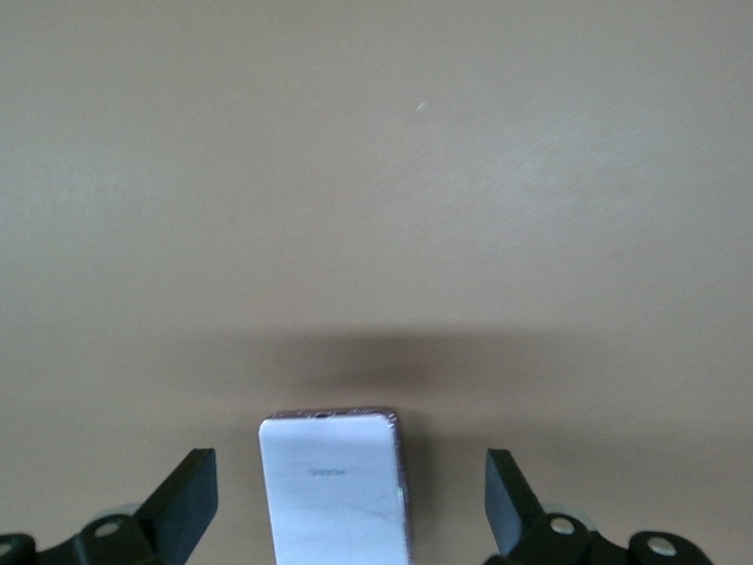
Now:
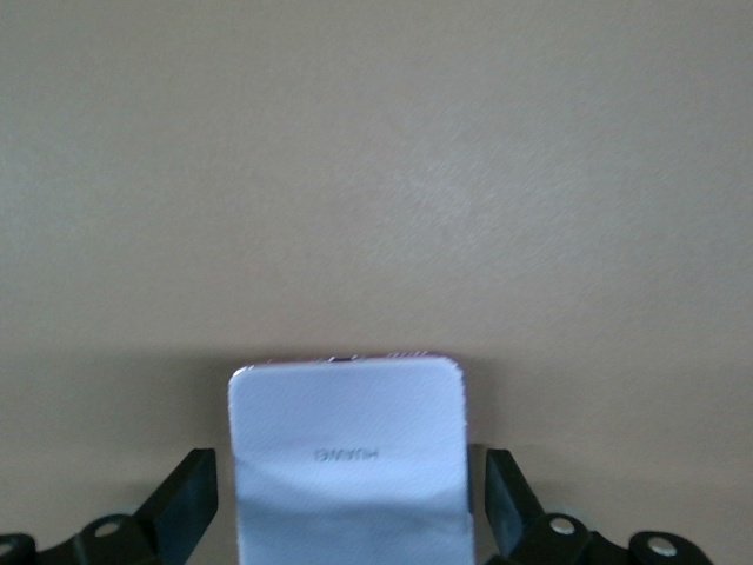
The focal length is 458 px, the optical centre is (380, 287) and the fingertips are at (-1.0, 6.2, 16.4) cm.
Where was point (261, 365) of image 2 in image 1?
[275, 418]
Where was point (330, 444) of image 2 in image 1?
[317, 466]
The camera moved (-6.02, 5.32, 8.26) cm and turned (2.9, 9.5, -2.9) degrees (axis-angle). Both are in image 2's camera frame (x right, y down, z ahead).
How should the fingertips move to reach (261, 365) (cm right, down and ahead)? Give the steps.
Same point in image 1: (275, 418)
Lens distortion: small
Without the rotation = (275, 418) rotated by (-2.9, -9.5, 2.9) degrees = (181, 444)
Shift in x = 181 - 261 = -80 px
Pixels from centre = 181 - 380 = -199 px
Depth = (focal length × move right - pixels from centre × move ahead) / shift = (458 × (-6.02) - (-199) × 8.26) / (-80) = (-2757.16 - (-1643.74)) / (-80) = -1113.42 / (-80) = 13.9 cm
Right of the camera = (x - centre x) × depth / focal length = (261 - 380) × 13.9 / 458 = -3.6 cm
Down from the camera = (y - centre y) × depth / focal length = (365 - 287) × 13.9 / 458 = 2.4 cm
Offset = (right, down, depth) - fingertips = (-3.6, 2.4, 13.9) - (-1.0, 6.2, 16.4) = (-2.6, -3.8, -2.5) cm
Would closing now pinch that exact spot? no
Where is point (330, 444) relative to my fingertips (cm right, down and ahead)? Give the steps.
Same point in image 1: (317, 466)
Lens distortion: small
Without the rotation = (317, 466) rotated by (-2.9, -9.5, 2.9) degrees = (224, 496)
Shift in x = 224 - 330 = -106 px
Pixels from centre = 224 - 380 = -156 px
Depth = (focal length × move right - pixels from centre × move ahead) / shift = (458 × (-6.02) - (-156) × 8.26) / (-106) = (-2757.16 - (-1288.56)) / (-106) = -1468.6 / (-106) = 13.9 cm
Right of the camera = (x - centre x) × depth / focal length = (330 - 380) × 13.9 / 458 = -1.5 cm
Down from the camera = (y - centre y) × depth / focal length = (444 - 287) × 13.9 / 458 = 4.8 cm
Offset = (right, down, depth) - fingertips = (-1.5, 4.8, 13.9) - (-1.0, 6.2, 16.4) = (-0.5, -1.4, -2.5) cm
Would closing now pinch that exact spot? maybe
